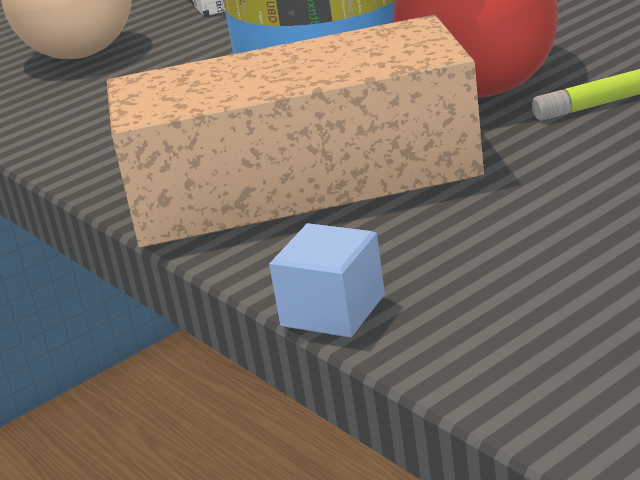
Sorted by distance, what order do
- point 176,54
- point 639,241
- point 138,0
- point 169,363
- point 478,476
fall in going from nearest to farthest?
point 478,476, point 639,241, point 176,54, point 138,0, point 169,363

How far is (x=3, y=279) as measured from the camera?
1524mm

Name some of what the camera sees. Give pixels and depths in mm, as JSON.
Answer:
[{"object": "block", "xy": [327, 279], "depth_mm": 395}]

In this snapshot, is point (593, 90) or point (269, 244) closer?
point (269, 244)

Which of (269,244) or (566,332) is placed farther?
(269,244)

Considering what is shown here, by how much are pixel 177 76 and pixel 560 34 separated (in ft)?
0.68

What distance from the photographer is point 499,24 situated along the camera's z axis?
1.682 ft

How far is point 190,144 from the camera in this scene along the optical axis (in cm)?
46.0

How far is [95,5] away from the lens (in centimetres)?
63.3

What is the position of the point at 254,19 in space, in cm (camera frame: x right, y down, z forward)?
(-2.9, -9.7, 55.6)

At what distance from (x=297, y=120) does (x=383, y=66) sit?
0.127 ft

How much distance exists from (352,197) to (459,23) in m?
0.09

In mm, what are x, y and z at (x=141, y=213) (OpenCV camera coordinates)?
(-66, -10, 469)

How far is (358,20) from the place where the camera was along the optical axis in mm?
550

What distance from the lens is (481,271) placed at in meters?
0.43

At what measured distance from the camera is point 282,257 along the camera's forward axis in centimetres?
40.3

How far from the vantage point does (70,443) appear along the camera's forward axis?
60.49 inches

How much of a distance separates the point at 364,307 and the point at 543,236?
2.99 inches
